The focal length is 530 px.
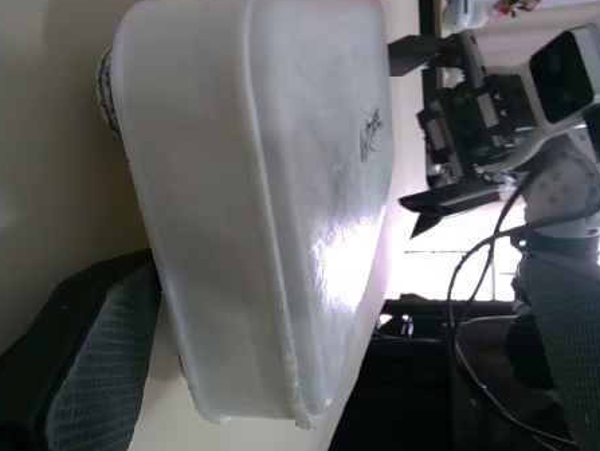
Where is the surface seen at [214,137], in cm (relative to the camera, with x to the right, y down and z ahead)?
(-1.2, -1.2, 7.4)

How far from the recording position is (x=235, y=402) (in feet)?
0.31

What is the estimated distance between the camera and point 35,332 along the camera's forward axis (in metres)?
0.07

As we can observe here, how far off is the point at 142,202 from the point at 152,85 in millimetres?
18

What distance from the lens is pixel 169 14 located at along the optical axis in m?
0.07

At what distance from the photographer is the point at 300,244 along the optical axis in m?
0.08

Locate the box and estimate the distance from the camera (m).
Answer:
[265, 175], 0.075 m

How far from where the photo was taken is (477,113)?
1.002 ft

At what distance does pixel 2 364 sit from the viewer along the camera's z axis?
0.06 meters

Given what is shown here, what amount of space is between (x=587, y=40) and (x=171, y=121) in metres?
0.24

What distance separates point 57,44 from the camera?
8.5 centimetres

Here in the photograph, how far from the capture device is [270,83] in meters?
0.07

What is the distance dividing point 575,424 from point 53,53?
10.2 centimetres

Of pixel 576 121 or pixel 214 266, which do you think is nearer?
pixel 214 266

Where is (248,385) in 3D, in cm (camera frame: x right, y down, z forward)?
(-0.9, 2.8, 9.1)

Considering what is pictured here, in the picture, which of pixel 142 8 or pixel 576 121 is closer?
pixel 142 8
